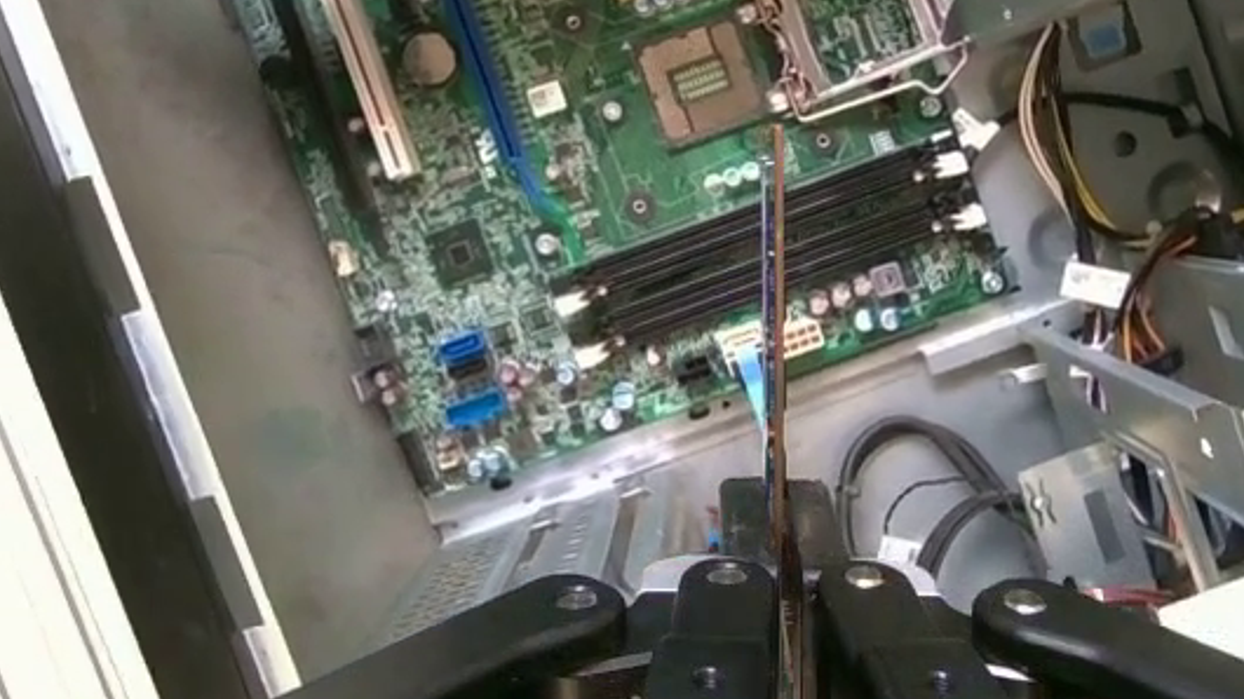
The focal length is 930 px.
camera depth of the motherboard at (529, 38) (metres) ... 0.355
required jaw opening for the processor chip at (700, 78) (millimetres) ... 38
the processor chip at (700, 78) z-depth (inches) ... 14.0
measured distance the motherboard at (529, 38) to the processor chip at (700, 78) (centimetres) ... 6.7
